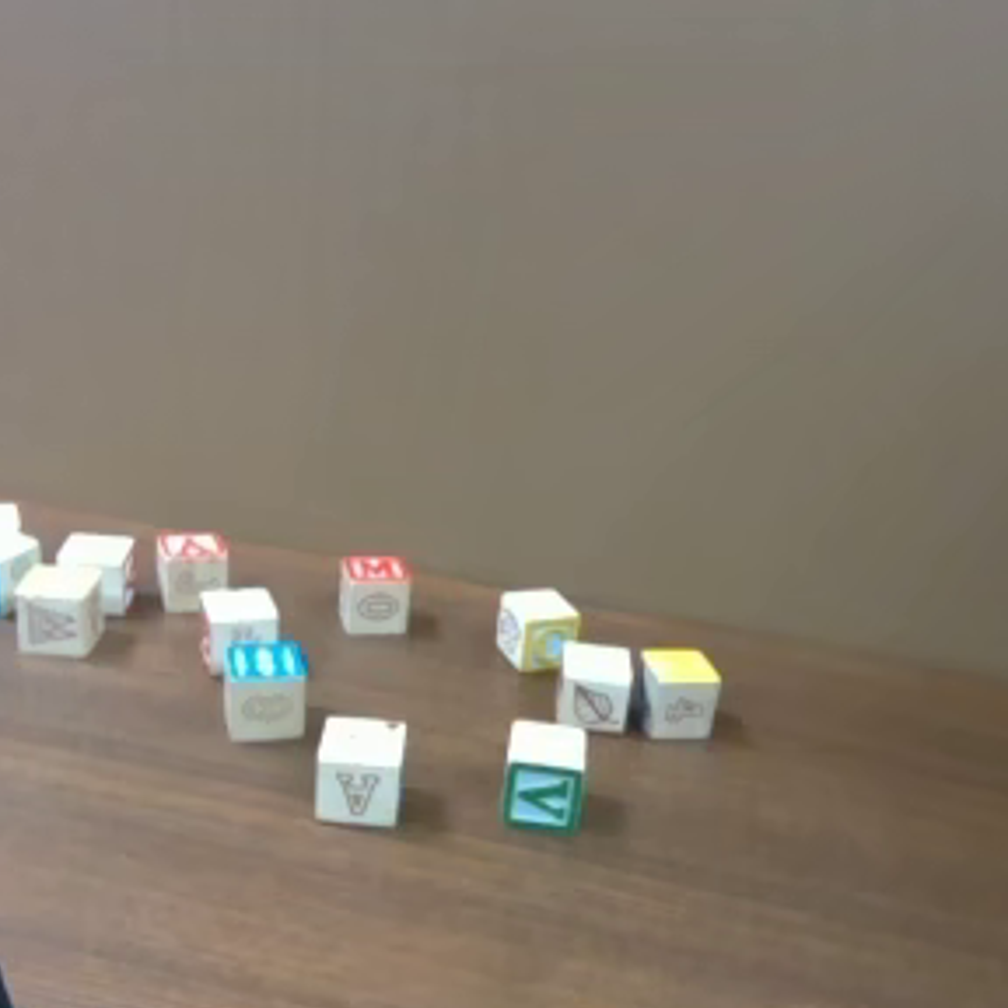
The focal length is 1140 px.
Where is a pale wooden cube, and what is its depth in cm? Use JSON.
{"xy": [57, 593], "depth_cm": 50.5}
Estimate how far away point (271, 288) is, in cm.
60.0
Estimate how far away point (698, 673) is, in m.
0.519
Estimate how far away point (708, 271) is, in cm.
56.7
